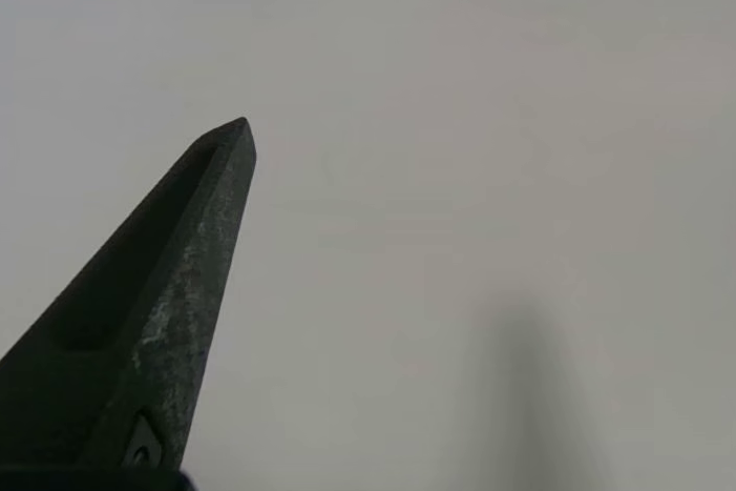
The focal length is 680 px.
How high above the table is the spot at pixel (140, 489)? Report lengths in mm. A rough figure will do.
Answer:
120
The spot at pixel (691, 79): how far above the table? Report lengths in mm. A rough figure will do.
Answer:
0
